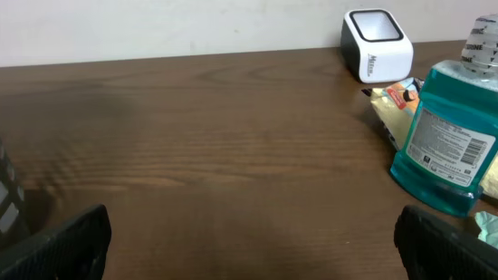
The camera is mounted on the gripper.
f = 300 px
Going 300 mm along the direction the fingers point: short of the bottle at 474,102 still? Answer: No
What's the lateral misalignment of the bottle at 474,102 relative to the jaws (millimeters)? Answer: Right by 172 mm
